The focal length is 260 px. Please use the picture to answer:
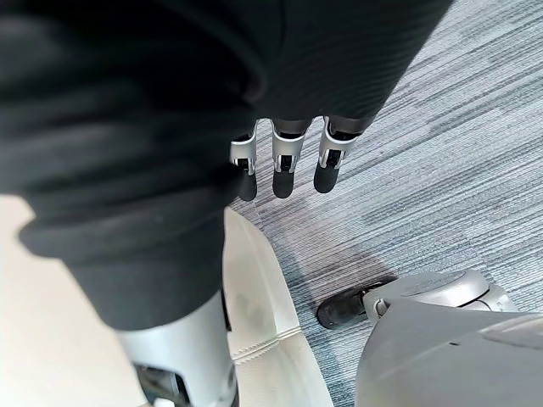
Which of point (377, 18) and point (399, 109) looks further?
point (399, 109)

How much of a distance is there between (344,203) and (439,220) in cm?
19.3

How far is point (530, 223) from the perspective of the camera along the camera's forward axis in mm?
490

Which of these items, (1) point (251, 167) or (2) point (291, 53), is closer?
(2) point (291, 53)

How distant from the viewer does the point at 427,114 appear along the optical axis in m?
0.590

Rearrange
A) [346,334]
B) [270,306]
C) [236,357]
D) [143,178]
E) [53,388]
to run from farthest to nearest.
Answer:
[346,334] → [270,306] → [236,357] → [53,388] → [143,178]

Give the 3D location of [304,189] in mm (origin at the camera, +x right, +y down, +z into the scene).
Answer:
(99, -61, 646)

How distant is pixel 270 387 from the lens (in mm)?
289

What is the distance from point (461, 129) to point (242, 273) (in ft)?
1.862

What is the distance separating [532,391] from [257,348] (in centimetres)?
25.5

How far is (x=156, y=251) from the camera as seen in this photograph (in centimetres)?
5.6

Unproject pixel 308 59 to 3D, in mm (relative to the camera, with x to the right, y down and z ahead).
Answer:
(10, -37, 61)

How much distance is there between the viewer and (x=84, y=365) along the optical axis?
0.159 metres

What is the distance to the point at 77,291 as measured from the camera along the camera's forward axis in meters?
0.169

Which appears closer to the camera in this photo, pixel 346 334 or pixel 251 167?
pixel 251 167

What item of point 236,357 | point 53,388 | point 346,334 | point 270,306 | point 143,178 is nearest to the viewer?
point 143,178

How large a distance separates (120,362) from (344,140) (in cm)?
19.6

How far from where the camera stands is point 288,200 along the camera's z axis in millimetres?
655

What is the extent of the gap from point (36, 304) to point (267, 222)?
20.65 inches

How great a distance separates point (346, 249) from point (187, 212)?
22.46 inches

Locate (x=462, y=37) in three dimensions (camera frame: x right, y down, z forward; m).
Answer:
(0.471, -0.419, 0.601)

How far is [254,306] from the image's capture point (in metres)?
0.362

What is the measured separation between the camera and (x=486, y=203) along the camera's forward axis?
51.9 cm
